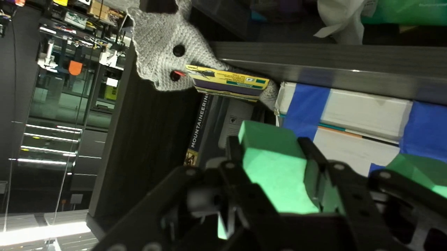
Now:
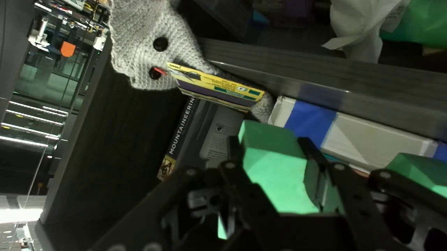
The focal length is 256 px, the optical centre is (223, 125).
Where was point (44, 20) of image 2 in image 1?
[50, 42]
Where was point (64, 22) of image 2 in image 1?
[69, 42]
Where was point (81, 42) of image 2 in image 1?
[87, 59]
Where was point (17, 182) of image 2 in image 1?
[42, 200]
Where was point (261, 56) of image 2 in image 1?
[263, 50]
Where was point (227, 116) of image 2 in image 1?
[239, 108]
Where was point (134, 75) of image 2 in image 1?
[158, 79]
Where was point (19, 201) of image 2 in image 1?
[47, 219]
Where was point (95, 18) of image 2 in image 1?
[98, 35]
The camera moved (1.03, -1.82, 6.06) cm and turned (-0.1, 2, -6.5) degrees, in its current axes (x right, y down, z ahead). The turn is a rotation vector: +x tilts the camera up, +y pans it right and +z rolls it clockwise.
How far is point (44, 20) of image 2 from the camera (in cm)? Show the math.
Same point in image 1: (50, 42)
Lens distortion: small
Corrected for the turn = (50, 42) rotated by (0.1, -2, 6.5) degrees = (47, 19)
Parallax in x = 47 - 44 = 3 px, too small to triangulate
Depth by eye ≈ 400.2 cm
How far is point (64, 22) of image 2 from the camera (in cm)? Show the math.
Same point in image 1: (69, 42)
Lens distortion: small
Corrected for the turn = (69, 42) rotated by (0.1, -2, 6.5) degrees = (67, 22)
Parallax in x = 67 - 64 = 3 px, too small to triangulate
Depth by eye ≈ 413.1 cm
